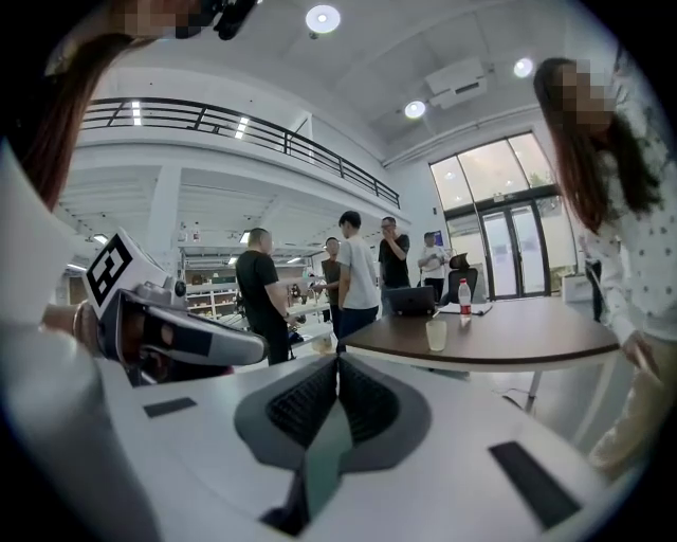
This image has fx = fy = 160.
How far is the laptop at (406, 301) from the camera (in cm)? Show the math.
Real span: about 29.5 cm
Edge pixels: (390, 303), (433, 299)
Span in pixels = sqrt((433 - 390)^2 + (303 - 299)^2) = 43 px
Depth = focal length * real span / span in pixels = 160 * 29.5 / 43 = 109.8 cm
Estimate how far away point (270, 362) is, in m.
1.176
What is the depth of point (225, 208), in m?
2.361
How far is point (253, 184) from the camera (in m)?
1.719
